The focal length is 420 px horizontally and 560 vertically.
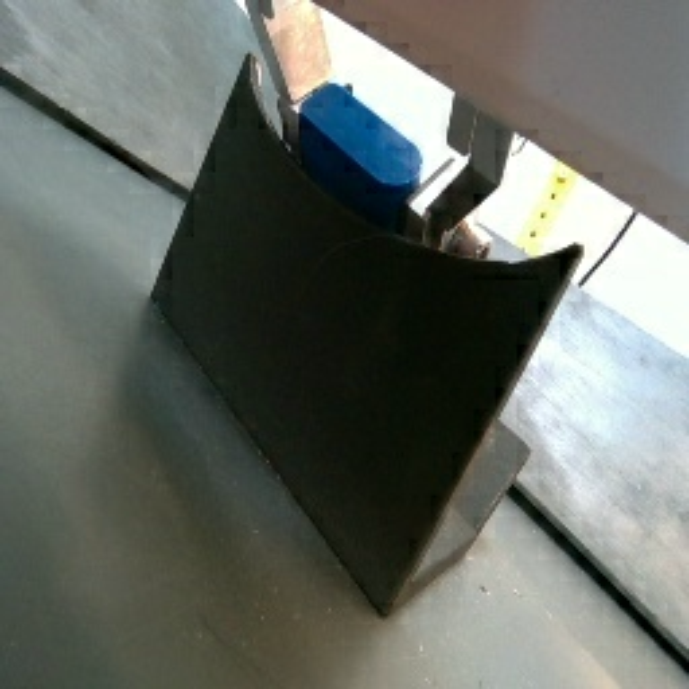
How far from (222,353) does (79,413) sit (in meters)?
0.06

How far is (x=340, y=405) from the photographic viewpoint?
11.3cm

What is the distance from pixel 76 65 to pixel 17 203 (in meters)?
0.21

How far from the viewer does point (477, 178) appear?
99 millimetres

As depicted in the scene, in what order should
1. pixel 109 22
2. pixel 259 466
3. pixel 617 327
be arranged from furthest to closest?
1. pixel 617 327
2. pixel 109 22
3. pixel 259 466

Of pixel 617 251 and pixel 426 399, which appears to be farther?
pixel 617 251

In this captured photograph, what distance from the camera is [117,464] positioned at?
0.08 metres

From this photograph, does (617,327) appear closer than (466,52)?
No

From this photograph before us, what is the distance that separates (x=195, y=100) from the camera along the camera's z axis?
39.6 cm

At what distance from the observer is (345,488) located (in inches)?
4.28

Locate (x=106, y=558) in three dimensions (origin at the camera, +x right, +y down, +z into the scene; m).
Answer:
(-0.036, 0.025, 0.065)

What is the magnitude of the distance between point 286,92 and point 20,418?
0.09 metres

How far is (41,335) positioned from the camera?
98mm

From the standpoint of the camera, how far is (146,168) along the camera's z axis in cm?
34.6

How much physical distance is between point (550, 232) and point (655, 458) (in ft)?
0.81

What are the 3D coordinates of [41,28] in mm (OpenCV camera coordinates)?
(-200, -163, 284)

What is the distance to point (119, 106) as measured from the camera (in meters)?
0.33

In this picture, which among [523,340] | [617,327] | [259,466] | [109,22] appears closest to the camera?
[523,340]

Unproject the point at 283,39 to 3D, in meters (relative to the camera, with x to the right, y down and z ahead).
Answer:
(-0.015, -0.066, 0.119)

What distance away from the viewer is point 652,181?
0.200 ft

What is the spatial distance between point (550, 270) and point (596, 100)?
33mm

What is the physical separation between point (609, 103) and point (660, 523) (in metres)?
0.30

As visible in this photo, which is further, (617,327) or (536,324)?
(617,327)
